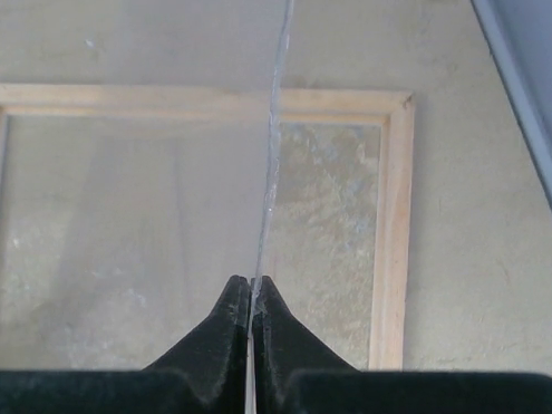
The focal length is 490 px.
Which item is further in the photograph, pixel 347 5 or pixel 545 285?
pixel 347 5

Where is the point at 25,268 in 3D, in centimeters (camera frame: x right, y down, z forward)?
(-19.7, 4.8, 36.8)

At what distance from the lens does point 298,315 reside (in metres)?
0.348

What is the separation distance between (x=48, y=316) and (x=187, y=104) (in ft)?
0.643

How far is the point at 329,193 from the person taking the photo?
0.359 metres

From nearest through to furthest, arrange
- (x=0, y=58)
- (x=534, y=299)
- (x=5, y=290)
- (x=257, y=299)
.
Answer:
(x=257, y=299), (x=534, y=299), (x=5, y=290), (x=0, y=58)

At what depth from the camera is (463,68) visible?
364 millimetres

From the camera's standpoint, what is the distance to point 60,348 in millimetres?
357

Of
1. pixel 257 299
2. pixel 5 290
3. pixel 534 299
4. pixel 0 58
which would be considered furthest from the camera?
pixel 0 58

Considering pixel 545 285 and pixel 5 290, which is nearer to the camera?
pixel 545 285

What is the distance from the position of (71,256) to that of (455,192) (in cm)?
29.0

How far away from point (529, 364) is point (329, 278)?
0.149m

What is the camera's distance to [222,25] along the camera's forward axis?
1.257 feet

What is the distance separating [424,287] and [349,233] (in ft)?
0.212

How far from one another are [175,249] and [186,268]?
0.055 feet

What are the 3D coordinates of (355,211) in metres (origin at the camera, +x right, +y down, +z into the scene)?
(0.057, 0.004, 0.355)

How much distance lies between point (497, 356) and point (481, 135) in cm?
15.6

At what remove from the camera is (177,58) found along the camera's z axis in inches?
15.05

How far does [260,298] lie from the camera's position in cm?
12.0

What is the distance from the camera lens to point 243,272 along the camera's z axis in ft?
1.166

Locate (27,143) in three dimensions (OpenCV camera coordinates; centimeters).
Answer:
(-20.0, -5.1, 38.2)

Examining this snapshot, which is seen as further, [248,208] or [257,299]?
[248,208]

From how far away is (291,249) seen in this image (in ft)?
1.165
